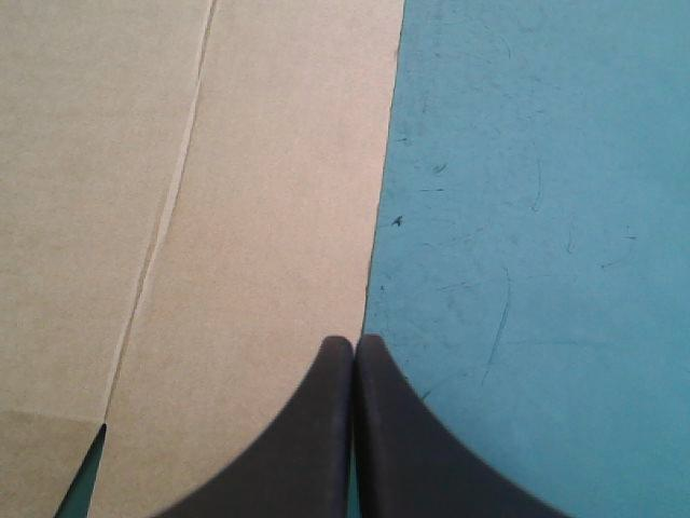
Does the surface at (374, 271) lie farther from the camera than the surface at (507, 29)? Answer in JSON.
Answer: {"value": false}
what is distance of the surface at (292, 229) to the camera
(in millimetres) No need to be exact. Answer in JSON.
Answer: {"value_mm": 241}
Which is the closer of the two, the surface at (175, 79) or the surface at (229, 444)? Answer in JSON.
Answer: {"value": "surface at (229, 444)"}
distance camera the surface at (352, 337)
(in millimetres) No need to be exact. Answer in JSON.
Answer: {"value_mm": 224}
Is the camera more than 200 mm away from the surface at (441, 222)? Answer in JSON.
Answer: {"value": true}
